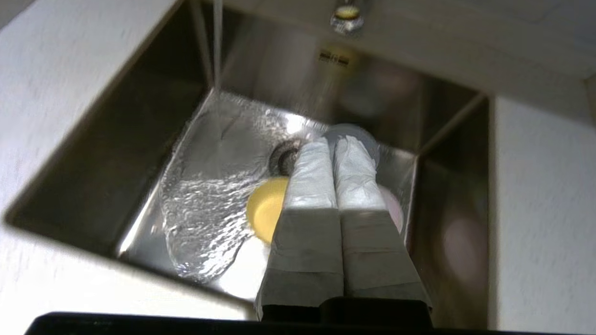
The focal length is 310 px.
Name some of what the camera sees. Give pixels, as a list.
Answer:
- blue bowl (358, 133)
- yellow bowl (264, 208)
- pink bowl (397, 210)

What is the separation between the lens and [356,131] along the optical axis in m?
0.609

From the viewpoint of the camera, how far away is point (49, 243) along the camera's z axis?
28.7 centimetres

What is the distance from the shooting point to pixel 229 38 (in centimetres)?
55.0

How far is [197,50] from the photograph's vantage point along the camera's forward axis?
564 mm
